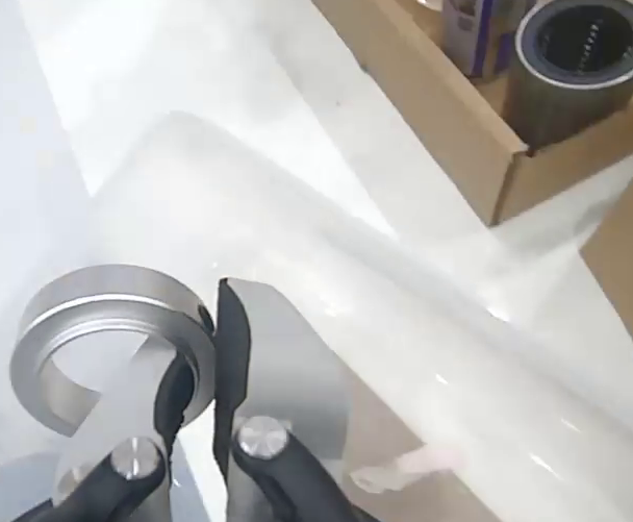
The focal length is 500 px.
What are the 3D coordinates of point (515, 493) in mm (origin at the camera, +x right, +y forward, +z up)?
(90, 235, -104)

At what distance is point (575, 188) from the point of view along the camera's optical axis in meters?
0.28

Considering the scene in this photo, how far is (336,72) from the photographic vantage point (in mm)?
340

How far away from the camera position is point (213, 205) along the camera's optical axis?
1.048ft

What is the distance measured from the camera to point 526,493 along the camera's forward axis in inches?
9.21

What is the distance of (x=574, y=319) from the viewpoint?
0.26 m

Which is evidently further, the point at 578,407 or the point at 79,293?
the point at 578,407

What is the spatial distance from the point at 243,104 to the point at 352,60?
0.07m

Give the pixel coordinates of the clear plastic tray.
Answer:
(472,341)

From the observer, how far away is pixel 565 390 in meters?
0.25

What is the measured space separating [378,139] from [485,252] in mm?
91

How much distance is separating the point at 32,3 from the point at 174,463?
432 mm

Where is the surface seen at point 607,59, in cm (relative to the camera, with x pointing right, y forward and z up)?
(12.0, 24.5, 8.3)

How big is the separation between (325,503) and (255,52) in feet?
1.11

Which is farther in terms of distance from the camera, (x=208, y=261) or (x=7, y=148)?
(x=7, y=148)

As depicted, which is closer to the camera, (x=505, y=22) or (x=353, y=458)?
(x=353, y=458)

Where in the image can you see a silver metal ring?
(103,354)

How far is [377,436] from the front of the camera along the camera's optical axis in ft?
0.83

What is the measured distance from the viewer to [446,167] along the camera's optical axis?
0.29m
